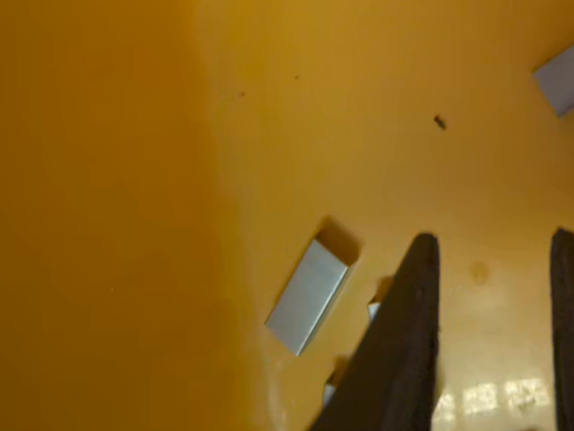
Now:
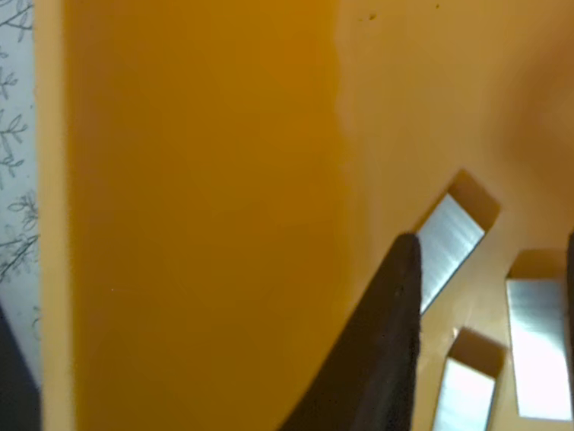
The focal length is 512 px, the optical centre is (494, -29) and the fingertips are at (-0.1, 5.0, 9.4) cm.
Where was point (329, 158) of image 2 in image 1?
[208, 225]
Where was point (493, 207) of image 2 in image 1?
[354, 245]
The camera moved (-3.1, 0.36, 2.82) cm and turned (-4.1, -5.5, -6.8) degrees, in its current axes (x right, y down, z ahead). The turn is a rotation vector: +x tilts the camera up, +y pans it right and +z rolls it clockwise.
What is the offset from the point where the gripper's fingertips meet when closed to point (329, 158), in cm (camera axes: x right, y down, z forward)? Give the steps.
In image 1: (208, 225)
Lens distortion: small
Without the rotation = (208, 225) rotated by (4.1, 5.5, 6.8) degrees = (253, 140)
Parallax in x = 253 - 329 = -76 px
Pixels from centre = 253 - 494 = -241 px
Depth = (focal length * move right - pixels from centre * move ahead) / parallax = (512 * (-3.1) - (-241) * 2.82) / (-76) = (-1587.2 - (-679.62)) / (-76) = -907.58 / (-76) = 11.9 cm
Right of the camera ~ -3.9 cm
Down from the camera ~ 4.1 cm
From the fingertips = (right, down, depth) - fingertips = (-3.9, 4.1, 11.9) - (-0.1, 5.0, 9.4) = (-3.8, -0.9, 2.5) cm
Between the fingers? no
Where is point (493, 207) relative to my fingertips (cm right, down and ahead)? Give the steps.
In image 1: (354, 245)
Lens distortion: small
Without the rotation = (354, 245) rotated by (4.1, 5.5, 6.8) degrees = (382, 180)
Parallax in x = 382 - 493 = -111 px
Pixels from centre = 382 - 494 = -112 px
Depth = (focal length * move right - pixels from centre * move ahead) / parallax = (512 * (-3.1) - (-112) * 2.82) / (-111) = (-1587.2 - (-315.84)) / (-111) = -1271.36 / (-111) = 11.5 cm
Right of the camera ~ 0.0 cm
Down from the camera ~ 4.9 cm
From the fingertips = (right, down, depth) - fingertips = (0.0, 4.9, 11.5) - (-0.1, 5.0, 9.4) = (0.1, -0.1, 2.1) cm
Between the fingers? no
